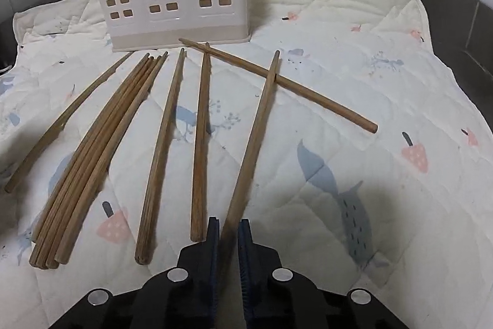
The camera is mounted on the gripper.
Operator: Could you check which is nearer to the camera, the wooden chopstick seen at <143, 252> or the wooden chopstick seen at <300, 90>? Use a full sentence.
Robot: Measured from the camera, the closer of the wooden chopstick seen at <143, 252> and the wooden chopstick seen at <300, 90> is the wooden chopstick seen at <143, 252>.
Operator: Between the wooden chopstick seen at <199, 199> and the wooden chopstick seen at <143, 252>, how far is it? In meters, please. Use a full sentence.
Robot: Going straight from the wooden chopstick seen at <143, 252> to the wooden chopstick seen at <199, 199> covers 0.044 meters.
